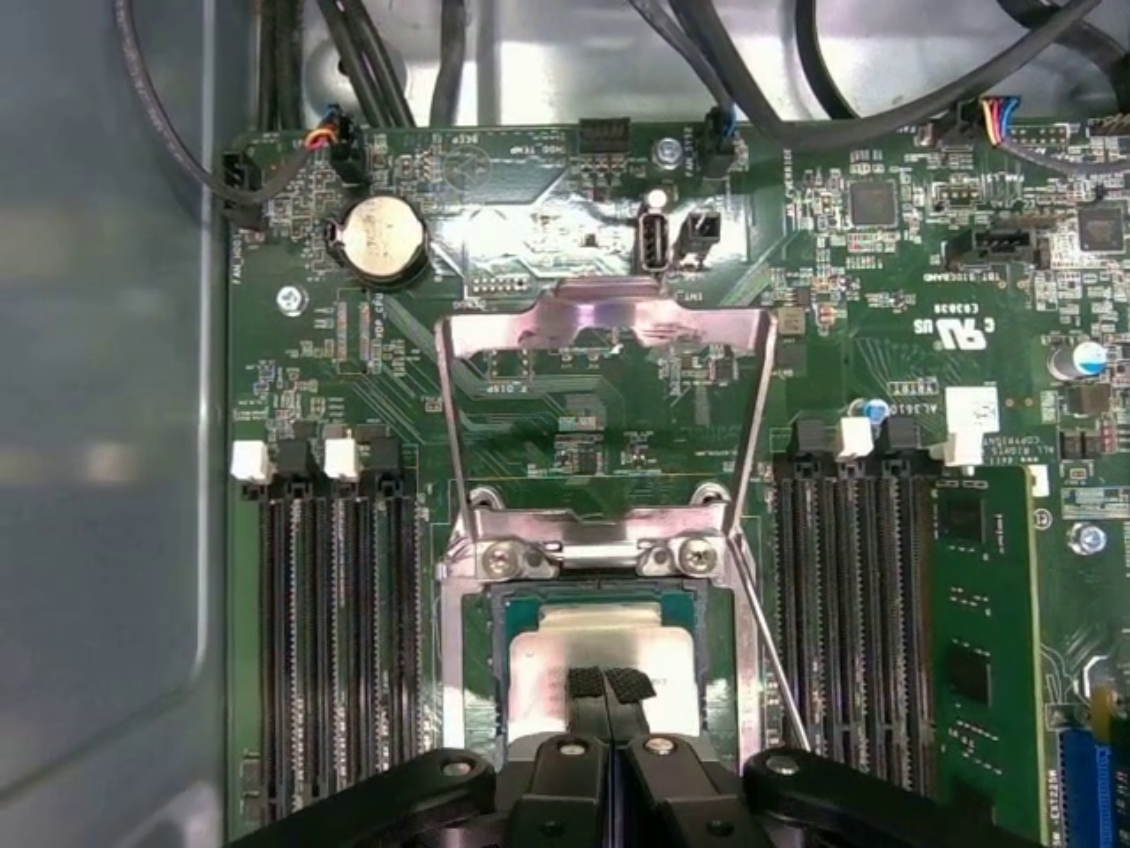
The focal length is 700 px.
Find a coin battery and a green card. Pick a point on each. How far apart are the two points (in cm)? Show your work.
Coin battery: at (385, 241), depth ≈ 16.9 cm
Green card: at (979, 617), depth ≈ 14.9 cm
Offset in the image plane ≈ 15.7 cm
Depth offset = 16.9 - 14.9 = 2.0 cm
Straight-line distance = sqrt(offset in the image plane^2 + depth offset^2) = sqrt(15.7^2 + 2.0^2) = 15.8 cm
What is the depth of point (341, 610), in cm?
16.8
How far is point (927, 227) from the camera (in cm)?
17.6
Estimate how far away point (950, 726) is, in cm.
15.7
